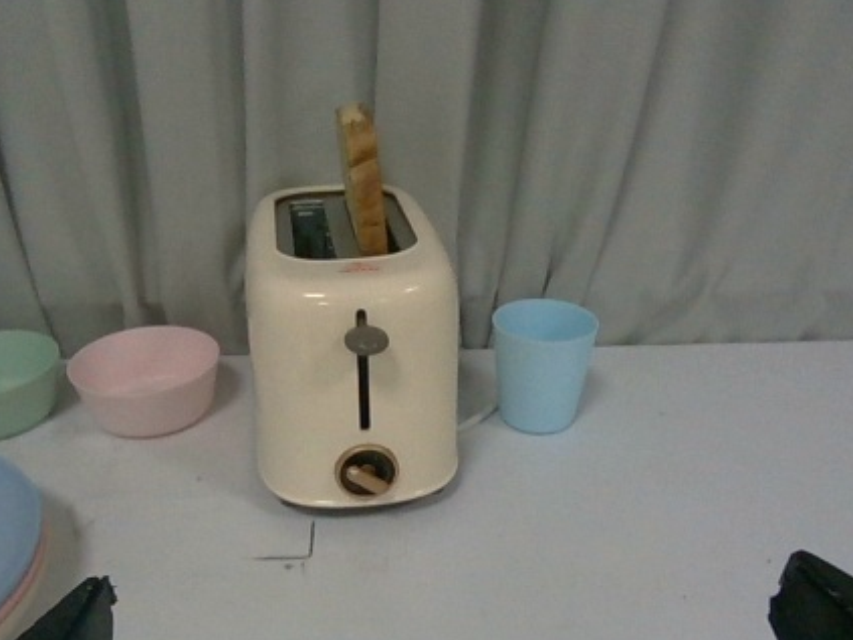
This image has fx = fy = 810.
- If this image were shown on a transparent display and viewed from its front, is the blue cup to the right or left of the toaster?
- Right.
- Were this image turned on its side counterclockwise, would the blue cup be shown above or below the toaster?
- Above.
